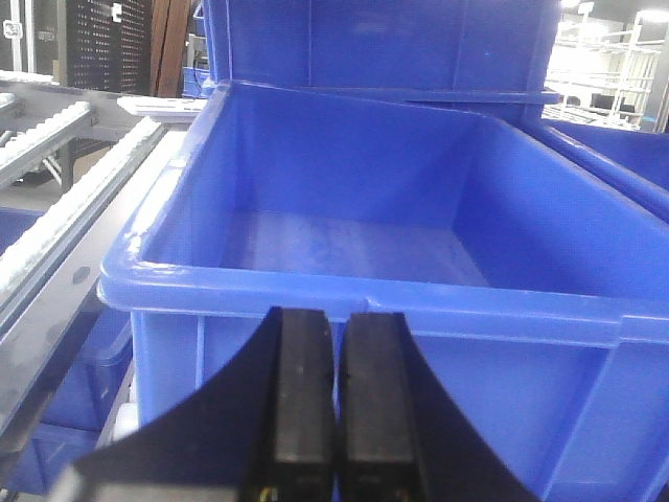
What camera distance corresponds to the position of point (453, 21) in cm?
66.6

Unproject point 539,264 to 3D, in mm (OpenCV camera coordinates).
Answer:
(207, 34, 498)

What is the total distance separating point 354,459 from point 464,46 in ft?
2.266

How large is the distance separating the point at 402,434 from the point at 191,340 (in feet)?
0.588

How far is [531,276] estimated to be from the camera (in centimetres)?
51.1

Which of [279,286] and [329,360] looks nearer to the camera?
[329,360]

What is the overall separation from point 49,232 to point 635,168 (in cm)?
77.0

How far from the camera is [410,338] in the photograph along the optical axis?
0.356ft

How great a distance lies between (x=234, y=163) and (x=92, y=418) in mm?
438

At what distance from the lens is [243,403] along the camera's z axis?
81 mm

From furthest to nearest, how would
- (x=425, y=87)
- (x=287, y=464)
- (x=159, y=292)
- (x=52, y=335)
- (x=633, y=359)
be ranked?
(x=425, y=87), (x=52, y=335), (x=633, y=359), (x=159, y=292), (x=287, y=464)

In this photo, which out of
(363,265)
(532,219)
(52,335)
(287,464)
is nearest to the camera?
(287,464)

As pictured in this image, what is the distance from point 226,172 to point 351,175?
0.184m

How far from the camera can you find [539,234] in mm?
503

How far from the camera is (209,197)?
0.445 m

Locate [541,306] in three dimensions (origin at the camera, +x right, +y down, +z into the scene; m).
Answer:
(0.103, 0.037, 0.245)

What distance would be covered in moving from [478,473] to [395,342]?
0.121 feet

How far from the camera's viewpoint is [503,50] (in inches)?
27.26

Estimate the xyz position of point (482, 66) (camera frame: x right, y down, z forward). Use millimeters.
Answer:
(214, -217, 697)

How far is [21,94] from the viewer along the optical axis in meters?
1.091

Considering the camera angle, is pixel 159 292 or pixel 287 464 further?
pixel 159 292

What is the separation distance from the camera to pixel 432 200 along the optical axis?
709 millimetres

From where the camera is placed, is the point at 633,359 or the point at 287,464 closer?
the point at 287,464
